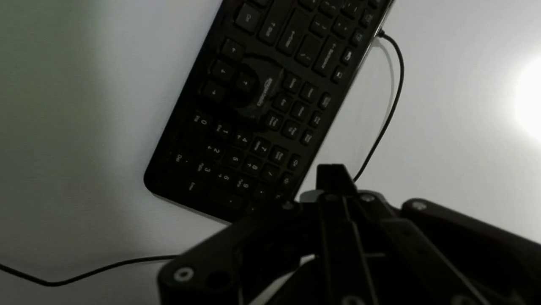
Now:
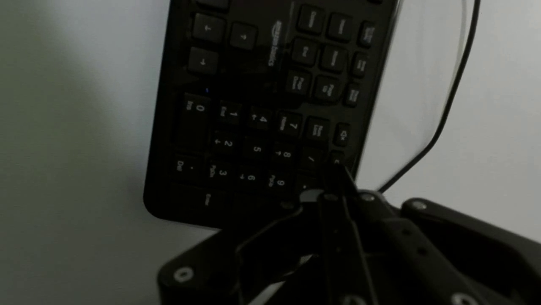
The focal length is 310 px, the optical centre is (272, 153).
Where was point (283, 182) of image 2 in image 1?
[247, 185]
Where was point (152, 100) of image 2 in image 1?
[169, 107]
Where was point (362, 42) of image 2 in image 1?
[321, 106]
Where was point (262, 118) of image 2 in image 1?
[244, 139]
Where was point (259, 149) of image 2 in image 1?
[237, 159]
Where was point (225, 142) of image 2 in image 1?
[214, 149]
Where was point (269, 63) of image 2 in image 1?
[258, 104]
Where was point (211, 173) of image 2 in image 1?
[199, 168]
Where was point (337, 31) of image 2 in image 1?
[307, 95]
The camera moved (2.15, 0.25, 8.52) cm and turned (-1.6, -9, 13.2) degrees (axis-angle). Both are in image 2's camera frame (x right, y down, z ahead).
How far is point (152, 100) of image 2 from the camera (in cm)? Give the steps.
In image 1: (169, 107)
Lens distortion: small
Without the rotation = (169, 107) rotated by (1.6, 9, -13.2) degrees = (212, 119)
Disparity in x = 212 − 152 = 60 px
Pixels from centre = 212 − 272 = -60 px
Depth = (focal length × move right − pixels from centre × move ahead) / disparity = (310 × 2.15 − (-60) × 8.52) / 60 = (666.5 − (-511.2)) / 60 = 1177.7 / 60 = 19.6 cm
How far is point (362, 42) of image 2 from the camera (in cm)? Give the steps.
In image 1: (321, 106)
Lens distortion: small
Without the rotation = (321, 106) rotated by (1.6, 9, -13.2) degrees = (359, 79)
Disparity in y = 79 − 42 = 37 px
Pixels from centre = 79 − 153 = -74 px
Depth = (focal length × move down − pixels from centre × move ahead) / disparity = (310 × 0.25 − (-74) × 8.52) / 37 = (77.5 − (-630.48)) / 37 = 707.98 / 37 = 19.1 cm
